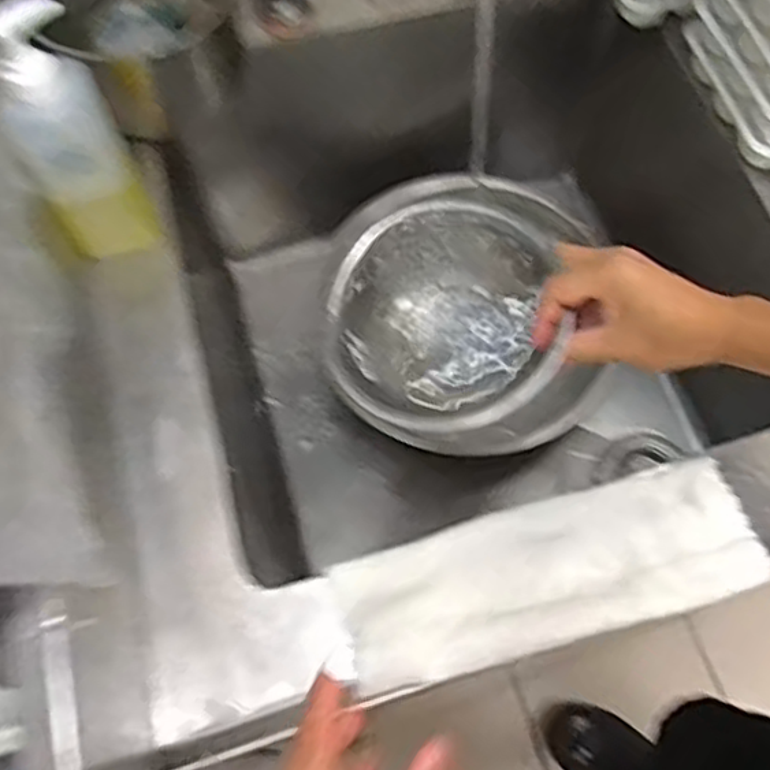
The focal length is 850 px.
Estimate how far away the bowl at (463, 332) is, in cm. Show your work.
Endpoints: (325, 366), (604, 366)
Real size ≈ 20.0 cm
Size in pixels = 604 - 325 = 279 px
Distance = focal length * real size / size in pixels = 850 * 20.0 / 279 = 60.9 cm
